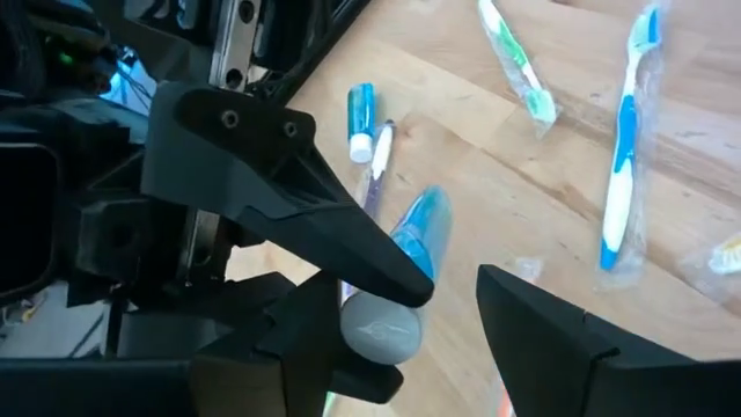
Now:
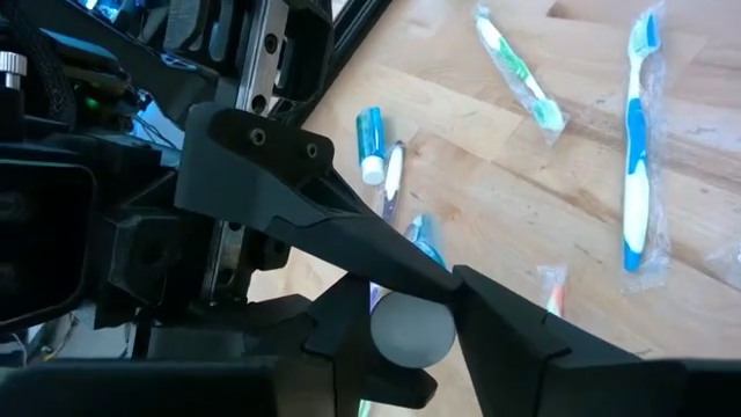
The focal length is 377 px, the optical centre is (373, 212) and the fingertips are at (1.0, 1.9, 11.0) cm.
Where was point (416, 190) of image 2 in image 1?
[403, 172]
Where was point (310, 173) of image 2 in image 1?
[288, 153]
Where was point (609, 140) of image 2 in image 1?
[599, 136]
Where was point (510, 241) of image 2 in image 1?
[492, 231]
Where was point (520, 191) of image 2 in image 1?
[506, 182]
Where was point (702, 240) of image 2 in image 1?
[677, 243]
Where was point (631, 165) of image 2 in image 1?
[617, 163]
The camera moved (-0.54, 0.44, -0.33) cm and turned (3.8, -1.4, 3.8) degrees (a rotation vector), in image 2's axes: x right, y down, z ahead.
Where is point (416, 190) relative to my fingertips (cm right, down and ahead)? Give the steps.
Match in image 1: (403, 172)
Lens distortion: small
Without the rotation = (403, 172) rotated by (-3.8, 1.4, -3.8) degrees = (410, 195)
Parallax in x = 410 - 416 = -6 px, too small to triangulate
Depth by eye: about 35.1 cm
Right of the camera = (x - centre x) * depth / focal length = (416 - 373) * 35.1 / 377 = 4.0 cm
Down from the camera = (y - centre y) * depth / focal length = (190 - 212) * 35.1 / 377 = -2.0 cm
Offset = (right, down, depth) - fingertips = (4.0, -2.0, 35.1) - (1.0, 1.9, 11.0) = (3.0, -3.9, 24.1) cm
Between the fingers? no
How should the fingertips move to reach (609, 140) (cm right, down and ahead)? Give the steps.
Match in image 1: (599, 136)
Lens distortion: small
Without the rotation = (599, 136) rotated by (-3.8, 1.4, -3.8) degrees = (604, 146)
Parallax in y = 146 - 140 = 6 px, too small to triangulate
Depth by eye: about 25.7 cm
Right of the camera: about 16.3 cm
Down from the camera: about -4.9 cm
Offset = (right, down, depth) - fingertips = (16.3, -4.9, 25.7) - (1.0, 1.9, 11.0) = (15.3, -6.8, 14.7) cm
Between the fingers? no
